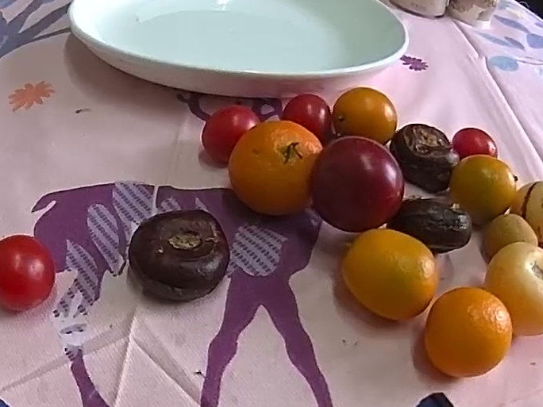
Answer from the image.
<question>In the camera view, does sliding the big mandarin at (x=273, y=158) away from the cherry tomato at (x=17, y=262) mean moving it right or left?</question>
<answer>right</answer>
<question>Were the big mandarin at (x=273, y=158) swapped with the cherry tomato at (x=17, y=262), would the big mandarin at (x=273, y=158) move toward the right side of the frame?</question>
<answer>no</answer>
